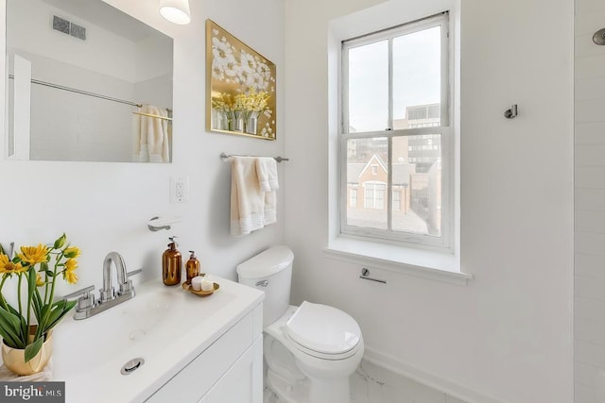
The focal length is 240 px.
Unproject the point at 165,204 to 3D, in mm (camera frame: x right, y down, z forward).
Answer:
(-575, 12, 1019)

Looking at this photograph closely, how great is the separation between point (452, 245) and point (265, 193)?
3.98 feet

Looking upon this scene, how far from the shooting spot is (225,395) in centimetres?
73

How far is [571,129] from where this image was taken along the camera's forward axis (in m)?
1.02

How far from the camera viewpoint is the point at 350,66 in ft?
5.93

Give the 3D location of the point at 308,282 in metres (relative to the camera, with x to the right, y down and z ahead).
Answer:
(0.04, 0.59, 1.75)

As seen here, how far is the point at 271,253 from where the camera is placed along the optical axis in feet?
5.03

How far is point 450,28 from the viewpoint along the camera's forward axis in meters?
1.48

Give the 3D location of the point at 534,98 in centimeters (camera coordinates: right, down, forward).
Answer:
(105, -46, 109)

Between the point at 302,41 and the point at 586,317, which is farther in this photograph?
the point at 302,41

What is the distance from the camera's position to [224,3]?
127 cm

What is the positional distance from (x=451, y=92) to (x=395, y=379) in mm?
1777

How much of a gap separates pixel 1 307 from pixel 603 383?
2.01 metres

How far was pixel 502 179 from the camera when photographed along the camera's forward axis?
3.84 feet

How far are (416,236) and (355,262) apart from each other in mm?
451

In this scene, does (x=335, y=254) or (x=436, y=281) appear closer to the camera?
(x=436, y=281)

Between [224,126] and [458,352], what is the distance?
173 centimetres

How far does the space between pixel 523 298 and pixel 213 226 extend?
154cm

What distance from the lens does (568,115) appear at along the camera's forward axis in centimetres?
103

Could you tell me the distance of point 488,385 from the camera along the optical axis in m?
1.24
